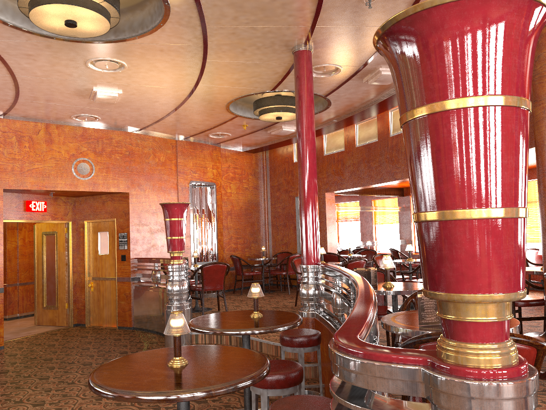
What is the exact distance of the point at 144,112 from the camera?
752cm

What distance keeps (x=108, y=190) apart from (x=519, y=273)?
26.5 feet

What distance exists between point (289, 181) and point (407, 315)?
8.53m

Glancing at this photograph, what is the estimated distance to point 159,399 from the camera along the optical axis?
1.86 meters

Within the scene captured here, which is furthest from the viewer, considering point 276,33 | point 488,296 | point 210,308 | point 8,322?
point 8,322

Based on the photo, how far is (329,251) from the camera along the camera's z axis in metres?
9.96

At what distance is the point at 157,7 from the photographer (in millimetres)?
4393

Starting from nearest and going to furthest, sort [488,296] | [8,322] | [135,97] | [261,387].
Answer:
[488,296] → [261,387] → [135,97] → [8,322]

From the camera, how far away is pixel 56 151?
7839 mm

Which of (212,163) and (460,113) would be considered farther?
(212,163)

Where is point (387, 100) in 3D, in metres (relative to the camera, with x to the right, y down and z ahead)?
(1.73, -1.68, 7.13)

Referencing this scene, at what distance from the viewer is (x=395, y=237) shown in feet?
37.6

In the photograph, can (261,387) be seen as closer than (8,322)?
Yes

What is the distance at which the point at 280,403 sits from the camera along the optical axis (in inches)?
89.9

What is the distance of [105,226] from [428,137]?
28.2 feet

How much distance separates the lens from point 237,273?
9788mm

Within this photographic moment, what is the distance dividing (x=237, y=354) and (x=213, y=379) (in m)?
0.43

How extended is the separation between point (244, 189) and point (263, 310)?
7207 millimetres

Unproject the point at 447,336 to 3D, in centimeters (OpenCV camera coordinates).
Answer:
(39, 28, 106)

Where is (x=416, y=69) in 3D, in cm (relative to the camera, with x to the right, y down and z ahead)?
(31, -31, 102)

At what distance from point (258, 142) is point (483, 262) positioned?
945 cm

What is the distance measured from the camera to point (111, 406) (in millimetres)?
4507

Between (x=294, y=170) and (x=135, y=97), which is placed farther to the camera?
(x=294, y=170)
